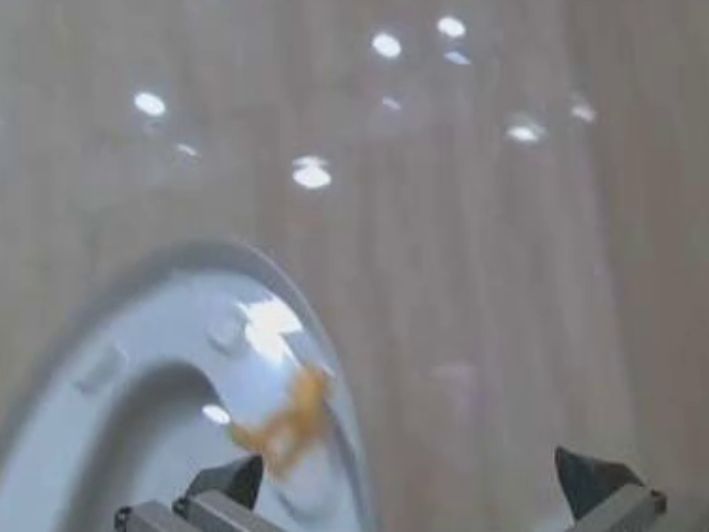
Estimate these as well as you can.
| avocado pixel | not visible |
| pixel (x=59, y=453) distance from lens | 22 in |
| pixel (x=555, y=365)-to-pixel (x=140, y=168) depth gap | 5 in |
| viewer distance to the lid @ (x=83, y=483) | 22 in |
